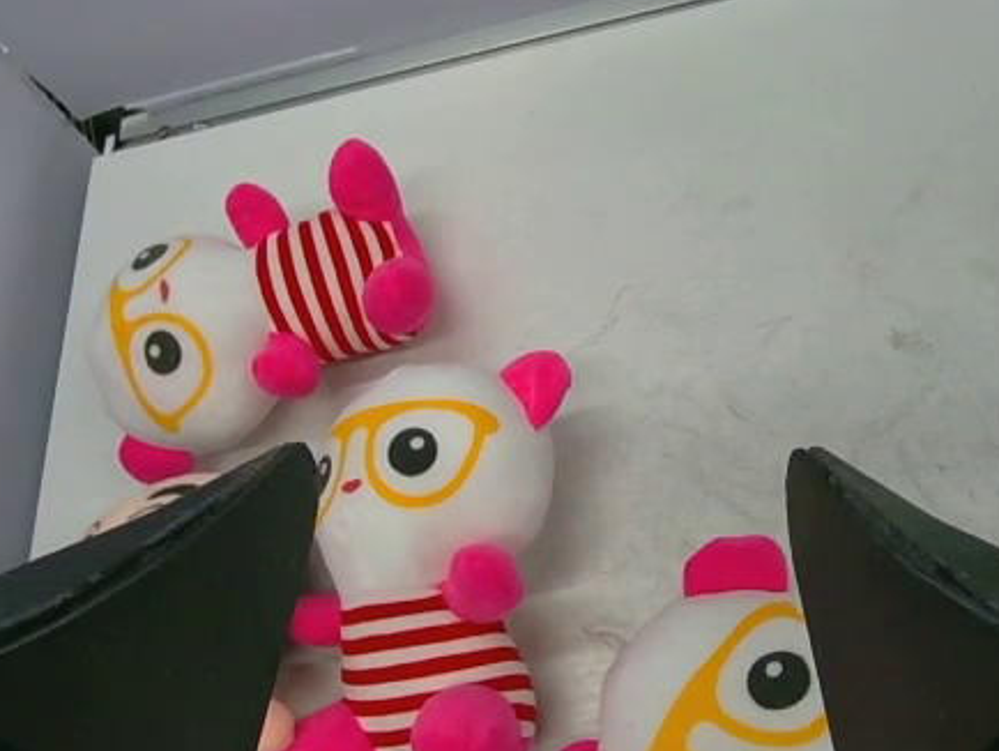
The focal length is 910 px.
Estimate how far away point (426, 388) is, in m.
0.383
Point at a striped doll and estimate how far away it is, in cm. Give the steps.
Pixel: (212, 328)
Edges: (105, 396), (403, 213)
Span in pixels = √((403 - 105)² + (396 - 213)²) = 350 px
True span ≈ 17.7 cm
Depth = focal length × true span / span in pixels = 910 × 17.7 / 350 = 46.0 cm
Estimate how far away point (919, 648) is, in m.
0.091
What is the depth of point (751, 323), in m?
0.465
